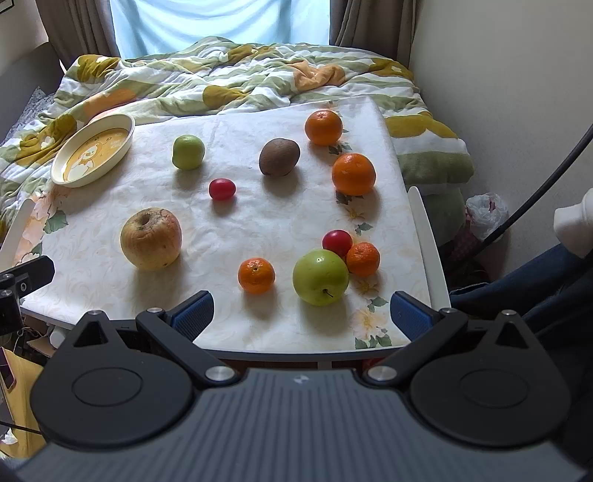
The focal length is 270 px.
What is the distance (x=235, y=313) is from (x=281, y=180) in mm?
186

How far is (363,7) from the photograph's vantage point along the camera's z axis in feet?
3.381

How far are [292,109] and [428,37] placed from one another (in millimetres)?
972

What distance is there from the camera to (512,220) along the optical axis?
0.447 metres

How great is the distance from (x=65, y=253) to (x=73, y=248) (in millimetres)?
18

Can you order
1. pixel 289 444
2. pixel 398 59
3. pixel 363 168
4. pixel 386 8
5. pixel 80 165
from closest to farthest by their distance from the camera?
pixel 289 444 < pixel 363 168 < pixel 80 165 < pixel 386 8 < pixel 398 59

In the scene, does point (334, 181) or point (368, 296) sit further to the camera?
point (334, 181)

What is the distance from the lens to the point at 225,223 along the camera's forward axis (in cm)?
32.6

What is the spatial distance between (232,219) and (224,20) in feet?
4.853

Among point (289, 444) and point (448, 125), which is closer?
point (289, 444)

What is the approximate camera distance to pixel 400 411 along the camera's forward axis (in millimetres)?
43

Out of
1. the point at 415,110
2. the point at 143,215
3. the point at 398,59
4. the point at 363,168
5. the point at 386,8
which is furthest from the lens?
the point at 398,59

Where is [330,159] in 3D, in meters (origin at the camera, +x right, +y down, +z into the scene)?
(0.045, -0.098, 0.393)

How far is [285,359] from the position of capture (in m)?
0.230

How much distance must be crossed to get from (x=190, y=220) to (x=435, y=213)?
57.7 cm

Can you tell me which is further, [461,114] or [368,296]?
[461,114]

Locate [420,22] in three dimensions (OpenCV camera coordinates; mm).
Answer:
(576, -975, 944)

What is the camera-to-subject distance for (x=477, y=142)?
76.1 centimetres

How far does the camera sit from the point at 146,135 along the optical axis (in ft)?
1.436

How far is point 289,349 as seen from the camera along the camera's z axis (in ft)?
0.788

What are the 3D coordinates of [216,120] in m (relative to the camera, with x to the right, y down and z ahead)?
(-0.148, -0.191, 0.454)

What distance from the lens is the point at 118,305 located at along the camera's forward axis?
258mm

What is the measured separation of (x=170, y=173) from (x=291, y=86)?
616mm
